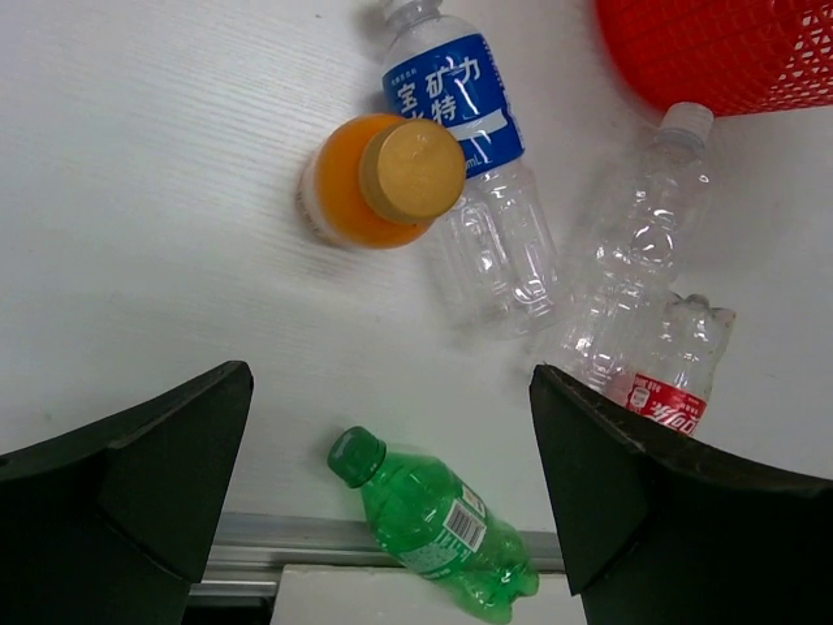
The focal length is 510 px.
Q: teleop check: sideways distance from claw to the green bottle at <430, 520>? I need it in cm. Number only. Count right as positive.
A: +1.8
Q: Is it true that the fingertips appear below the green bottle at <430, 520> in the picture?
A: No.
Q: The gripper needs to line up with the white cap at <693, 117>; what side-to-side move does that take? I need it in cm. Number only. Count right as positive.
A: +19.5
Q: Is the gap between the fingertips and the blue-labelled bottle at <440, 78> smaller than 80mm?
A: No.
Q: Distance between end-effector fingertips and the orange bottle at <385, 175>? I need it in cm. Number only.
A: 8.1
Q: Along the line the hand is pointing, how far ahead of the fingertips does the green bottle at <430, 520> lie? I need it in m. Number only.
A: 0.011
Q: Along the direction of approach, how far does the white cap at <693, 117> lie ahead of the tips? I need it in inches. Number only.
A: 9.3
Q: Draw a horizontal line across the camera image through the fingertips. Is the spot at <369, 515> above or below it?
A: Below.
